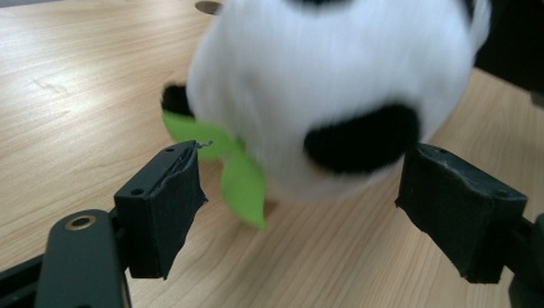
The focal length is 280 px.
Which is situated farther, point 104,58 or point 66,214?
point 104,58

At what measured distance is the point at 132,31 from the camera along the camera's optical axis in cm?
30.9

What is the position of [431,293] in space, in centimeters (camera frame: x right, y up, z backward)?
(9.9, -8.7, -17.2)

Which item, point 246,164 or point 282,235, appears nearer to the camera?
point 246,164

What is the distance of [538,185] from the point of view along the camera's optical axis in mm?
269

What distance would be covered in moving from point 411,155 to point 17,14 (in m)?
0.39

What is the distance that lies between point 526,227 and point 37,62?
33.3cm

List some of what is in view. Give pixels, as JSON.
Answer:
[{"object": "green leaf", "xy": [240, 184]}]

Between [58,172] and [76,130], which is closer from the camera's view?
[58,172]

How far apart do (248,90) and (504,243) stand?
0.10 m

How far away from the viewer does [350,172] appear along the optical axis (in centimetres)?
12.4

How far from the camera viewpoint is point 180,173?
0.08 metres

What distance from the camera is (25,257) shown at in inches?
5.53

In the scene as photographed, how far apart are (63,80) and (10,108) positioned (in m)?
0.04

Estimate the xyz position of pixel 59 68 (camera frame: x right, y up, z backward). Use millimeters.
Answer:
(-187, 75, -242)

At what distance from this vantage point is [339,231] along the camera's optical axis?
188mm

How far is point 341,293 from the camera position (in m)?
0.16

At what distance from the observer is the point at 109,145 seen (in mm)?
197
